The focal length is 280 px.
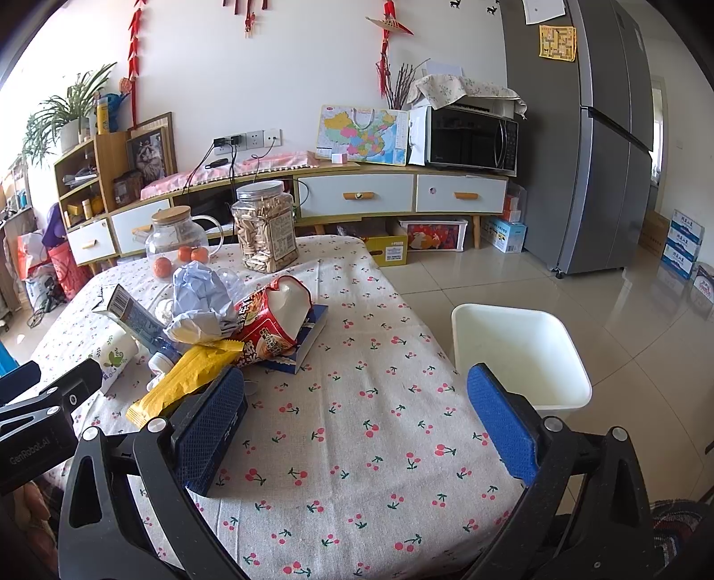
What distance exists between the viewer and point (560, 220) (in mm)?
976

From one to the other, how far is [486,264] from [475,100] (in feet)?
2.492

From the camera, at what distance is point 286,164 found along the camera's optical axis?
982 millimetres

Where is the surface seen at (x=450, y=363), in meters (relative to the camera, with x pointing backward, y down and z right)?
(-0.298, 0.083, 0.107)

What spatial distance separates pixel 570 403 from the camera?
1.008 feet

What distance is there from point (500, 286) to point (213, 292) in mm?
1047

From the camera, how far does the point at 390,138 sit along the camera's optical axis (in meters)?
1.111

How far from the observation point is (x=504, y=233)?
1.260m

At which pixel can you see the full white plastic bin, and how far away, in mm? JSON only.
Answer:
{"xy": [520, 357], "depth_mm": 474}

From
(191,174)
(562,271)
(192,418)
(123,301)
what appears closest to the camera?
(192,418)

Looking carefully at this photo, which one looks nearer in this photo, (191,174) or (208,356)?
(208,356)

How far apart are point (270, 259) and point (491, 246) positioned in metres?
1.260

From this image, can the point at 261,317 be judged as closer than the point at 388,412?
No

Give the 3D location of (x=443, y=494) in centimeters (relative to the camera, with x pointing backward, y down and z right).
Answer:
(-15.9, 15.3, 6.5)

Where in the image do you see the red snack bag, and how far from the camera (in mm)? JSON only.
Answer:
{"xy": [272, 321], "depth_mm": 264}

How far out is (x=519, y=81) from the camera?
0.939 m

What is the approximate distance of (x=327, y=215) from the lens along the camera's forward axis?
108.4 centimetres

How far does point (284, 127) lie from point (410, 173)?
0.635 meters

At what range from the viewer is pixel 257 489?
6.48 inches
